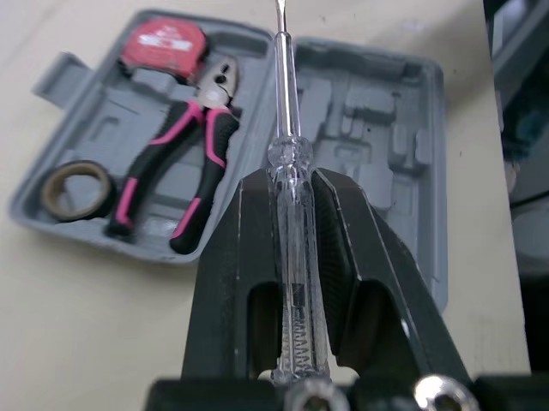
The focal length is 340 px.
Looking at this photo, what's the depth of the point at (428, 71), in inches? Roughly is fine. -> 10 inches, roughly.
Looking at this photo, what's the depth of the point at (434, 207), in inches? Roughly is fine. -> 8 inches, roughly.
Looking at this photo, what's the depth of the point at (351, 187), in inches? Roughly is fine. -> 3 inches, roughly.
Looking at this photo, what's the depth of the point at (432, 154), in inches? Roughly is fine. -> 9 inches, roughly.
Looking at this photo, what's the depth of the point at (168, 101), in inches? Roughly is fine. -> 10 inches, roughly.
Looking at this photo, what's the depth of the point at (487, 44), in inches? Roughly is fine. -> 12 inches, roughly.
